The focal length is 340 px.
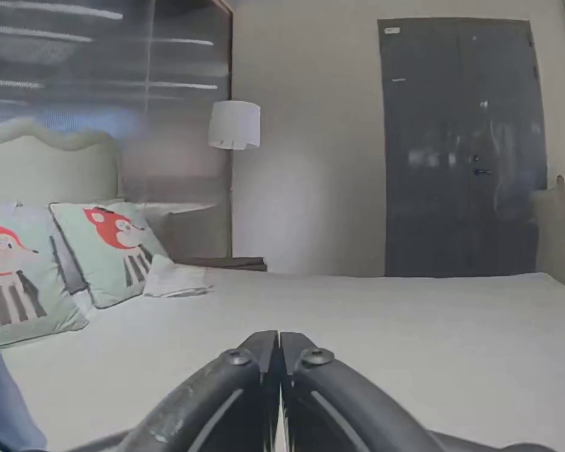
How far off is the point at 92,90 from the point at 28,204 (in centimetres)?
71.1

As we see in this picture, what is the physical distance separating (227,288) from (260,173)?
1911 mm

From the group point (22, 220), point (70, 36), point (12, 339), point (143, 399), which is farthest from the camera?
point (70, 36)

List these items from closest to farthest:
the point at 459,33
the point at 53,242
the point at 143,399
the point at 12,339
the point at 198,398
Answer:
the point at 198,398, the point at 143,399, the point at 12,339, the point at 53,242, the point at 459,33

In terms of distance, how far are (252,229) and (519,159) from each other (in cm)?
237.1

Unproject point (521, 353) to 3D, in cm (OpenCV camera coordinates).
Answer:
(49.0, 27.5, 57.5)

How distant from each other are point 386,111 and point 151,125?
5.997 ft

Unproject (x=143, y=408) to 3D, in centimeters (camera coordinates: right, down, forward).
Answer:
(-22.3, 29.9, 48.4)

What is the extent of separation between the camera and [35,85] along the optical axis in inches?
43.94

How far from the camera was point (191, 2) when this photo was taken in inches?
89.11

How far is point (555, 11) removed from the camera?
203.7 cm

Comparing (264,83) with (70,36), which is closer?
(70,36)

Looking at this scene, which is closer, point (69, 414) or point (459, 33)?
point (69, 414)

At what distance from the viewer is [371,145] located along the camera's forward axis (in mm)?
2699

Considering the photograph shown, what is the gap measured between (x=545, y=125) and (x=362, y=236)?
6.142ft

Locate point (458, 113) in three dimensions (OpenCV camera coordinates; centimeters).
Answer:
(144.4, -89.1, 246.8)

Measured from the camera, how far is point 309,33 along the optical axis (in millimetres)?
2725

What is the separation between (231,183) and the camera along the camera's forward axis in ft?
9.99

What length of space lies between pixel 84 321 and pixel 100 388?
319mm

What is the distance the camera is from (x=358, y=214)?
9.153 ft

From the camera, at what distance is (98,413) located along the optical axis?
449 mm

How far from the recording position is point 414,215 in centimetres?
266.9

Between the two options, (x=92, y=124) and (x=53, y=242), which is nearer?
(x=53, y=242)
